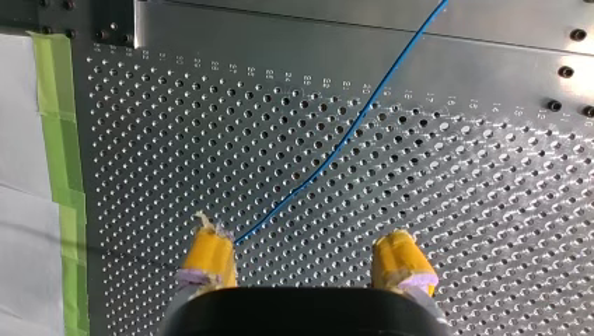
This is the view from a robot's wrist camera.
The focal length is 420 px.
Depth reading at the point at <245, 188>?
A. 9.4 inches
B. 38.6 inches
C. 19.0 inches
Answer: C
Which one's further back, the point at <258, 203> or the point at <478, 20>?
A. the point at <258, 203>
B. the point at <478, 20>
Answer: A
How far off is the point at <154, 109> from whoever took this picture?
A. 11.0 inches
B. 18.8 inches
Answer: B
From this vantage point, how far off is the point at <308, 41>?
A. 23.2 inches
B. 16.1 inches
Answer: B
